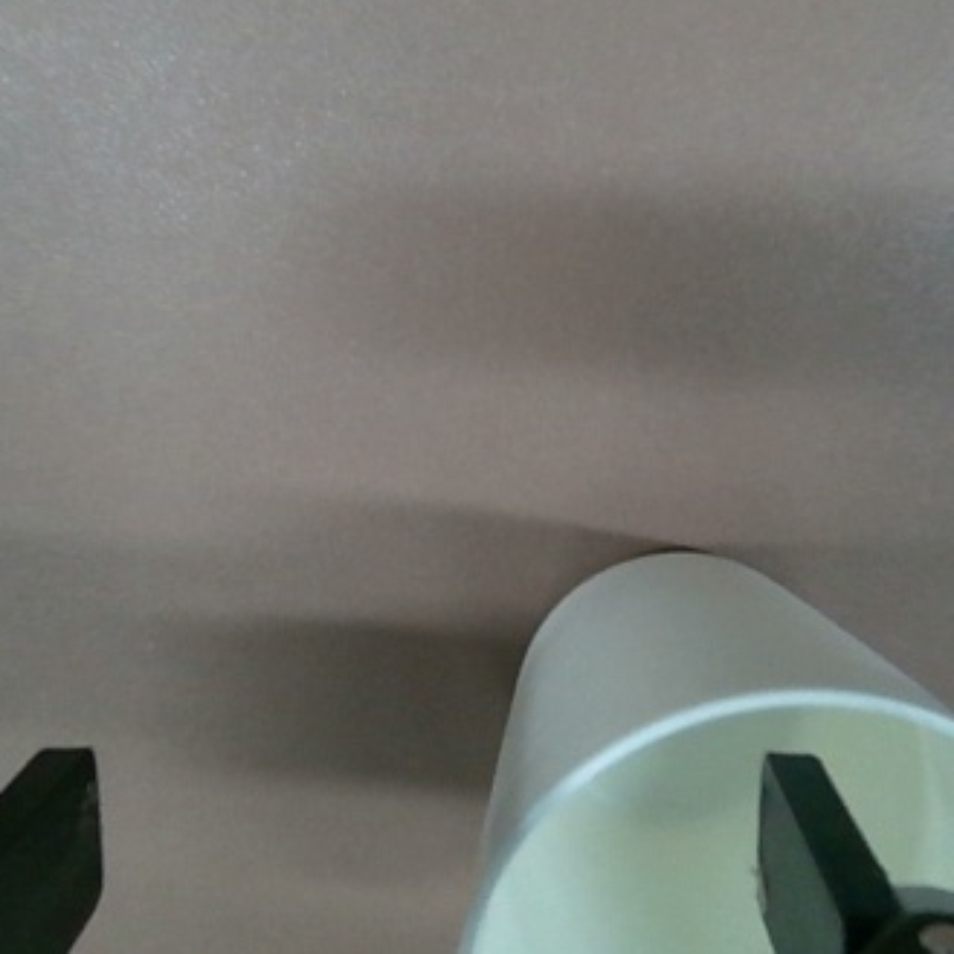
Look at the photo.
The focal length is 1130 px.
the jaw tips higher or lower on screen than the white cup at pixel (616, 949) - Higher.
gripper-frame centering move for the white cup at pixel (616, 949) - Right 1.1 inches, down 1.0 inches.
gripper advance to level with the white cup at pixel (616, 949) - 0.3 inches.
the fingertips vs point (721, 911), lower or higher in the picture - Higher.
